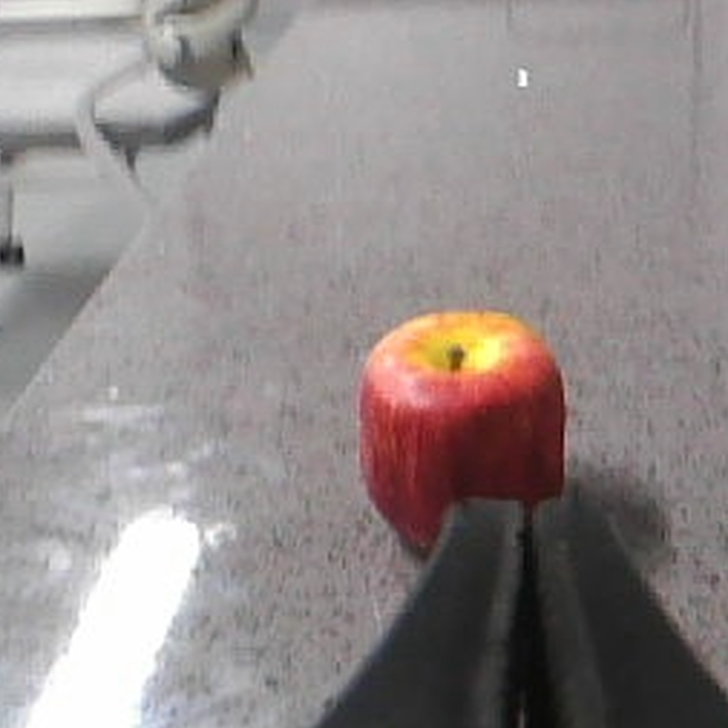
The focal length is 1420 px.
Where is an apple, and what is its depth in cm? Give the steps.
Position in the image: (458, 387)
Edge pixels: (361, 430), (562, 430)
Span in the image = 562 - 361 = 201 px
Real span ≈ 6.1 cm
Distance from the camera = focal length · real span / span in the image = 1420 · 6.1 / 201 = 43.1 cm
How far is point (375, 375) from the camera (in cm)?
43.8
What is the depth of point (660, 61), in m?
0.968
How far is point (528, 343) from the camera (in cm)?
44.8
